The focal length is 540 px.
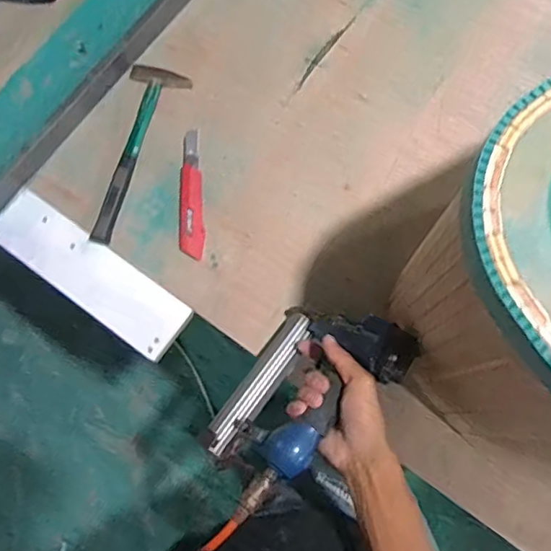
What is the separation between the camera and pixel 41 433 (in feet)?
4.861

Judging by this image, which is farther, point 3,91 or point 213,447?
point 3,91

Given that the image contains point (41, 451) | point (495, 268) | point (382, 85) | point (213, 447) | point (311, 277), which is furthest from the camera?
point (41, 451)

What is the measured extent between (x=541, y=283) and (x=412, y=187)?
0.429 m

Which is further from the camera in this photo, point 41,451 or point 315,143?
point 41,451

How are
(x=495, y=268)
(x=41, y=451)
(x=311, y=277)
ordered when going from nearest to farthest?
(x=495, y=268) → (x=311, y=277) → (x=41, y=451)

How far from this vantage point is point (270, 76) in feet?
2.613

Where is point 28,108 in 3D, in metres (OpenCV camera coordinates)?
(-0.361, -0.244, 0.782)

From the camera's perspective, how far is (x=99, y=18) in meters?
0.806

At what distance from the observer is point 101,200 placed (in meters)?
0.745

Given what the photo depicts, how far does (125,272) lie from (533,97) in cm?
54.6

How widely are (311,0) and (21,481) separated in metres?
1.372

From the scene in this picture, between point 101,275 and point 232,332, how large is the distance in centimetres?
19.9

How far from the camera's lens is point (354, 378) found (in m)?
0.552

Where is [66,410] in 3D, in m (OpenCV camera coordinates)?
(-0.582, 0.377, 1.495)

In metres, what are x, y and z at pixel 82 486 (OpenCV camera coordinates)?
(-0.516, 0.564, 1.433)

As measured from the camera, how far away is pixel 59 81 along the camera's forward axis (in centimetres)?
78.8

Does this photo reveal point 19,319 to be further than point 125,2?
Yes

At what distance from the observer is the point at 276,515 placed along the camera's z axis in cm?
65.9

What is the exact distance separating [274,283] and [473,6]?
20.64 inches

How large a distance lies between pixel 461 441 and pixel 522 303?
1.236ft

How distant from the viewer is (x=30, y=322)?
155.8cm

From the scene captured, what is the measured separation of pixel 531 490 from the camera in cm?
64.3
